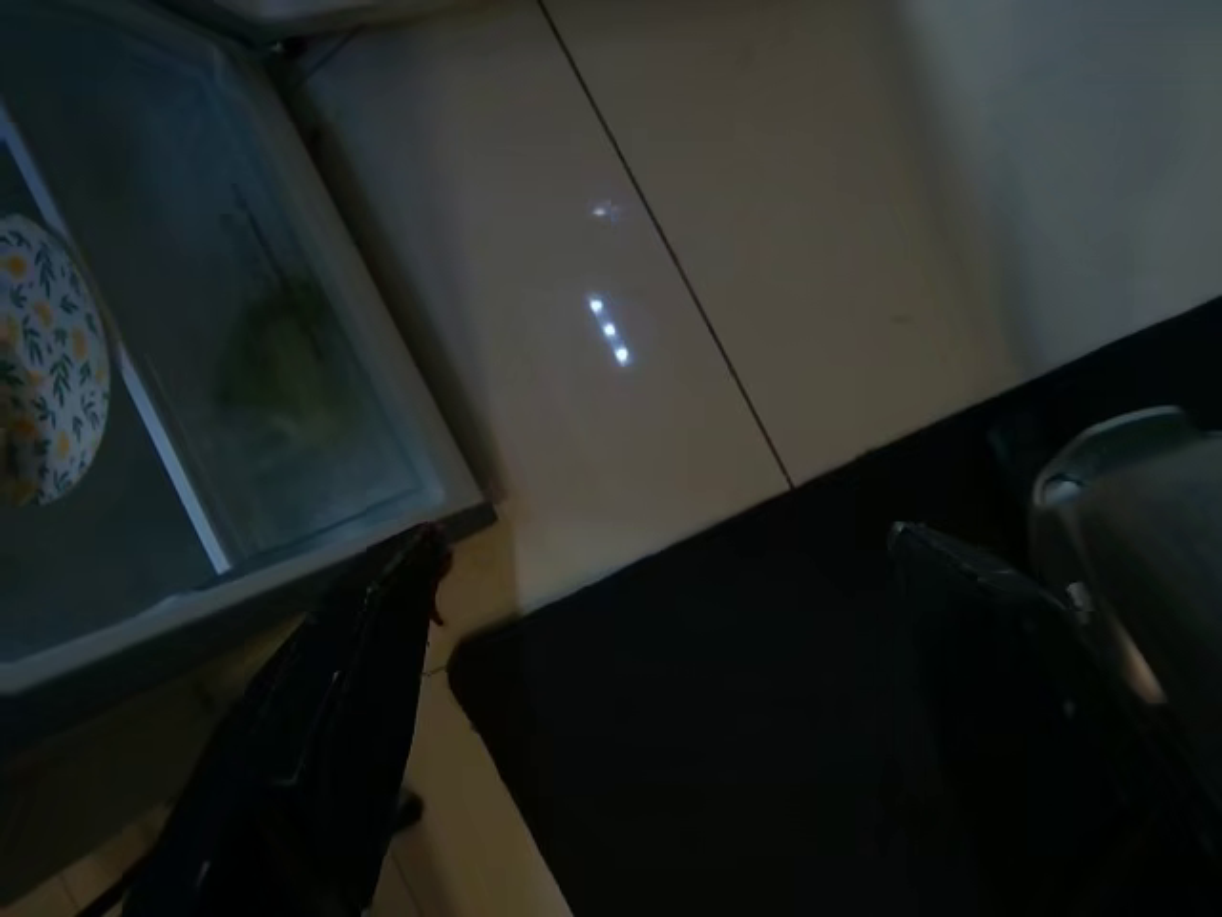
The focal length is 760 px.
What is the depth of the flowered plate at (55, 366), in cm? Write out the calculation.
Actual size ≈ 16.4 cm
Endpoints: (55, 239), (55, 499)
Size in pixels = 499 − 239 = 260 px
Distance from the camera = focal length × actual size ÷ size in pixels = 760 × 16.4 ÷ 260 = 47.9 cm
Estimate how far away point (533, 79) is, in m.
0.678
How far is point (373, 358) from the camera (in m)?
0.668
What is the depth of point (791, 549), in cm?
66.6
